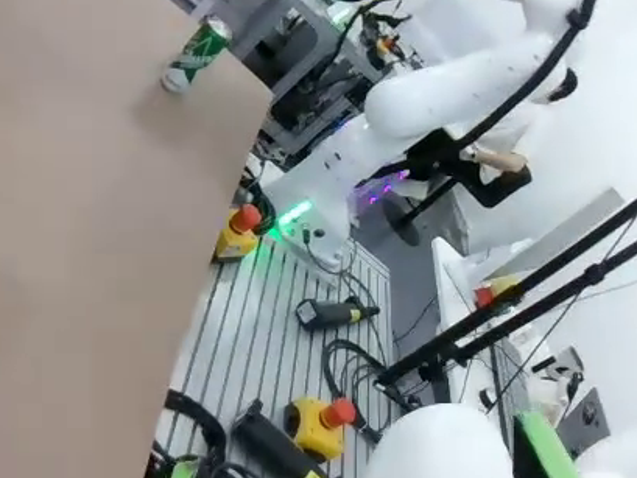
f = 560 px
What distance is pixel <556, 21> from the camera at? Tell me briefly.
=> From the viewpoint of this photo, pixel <556, 21> is 79.0 cm away.
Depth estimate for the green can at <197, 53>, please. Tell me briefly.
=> The camera is separated from the green can at <197, 53> by 94.8 cm.
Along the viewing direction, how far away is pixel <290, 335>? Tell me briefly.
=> Seen from the camera, pixel <290, 335> lies at a depth of 86.8 cm.
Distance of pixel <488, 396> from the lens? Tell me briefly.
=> The estimated depth of pixel <488, 396> from the camera is 103.8 cm.
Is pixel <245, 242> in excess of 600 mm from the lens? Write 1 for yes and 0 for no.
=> 1
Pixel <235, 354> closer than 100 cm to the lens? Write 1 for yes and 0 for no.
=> 1
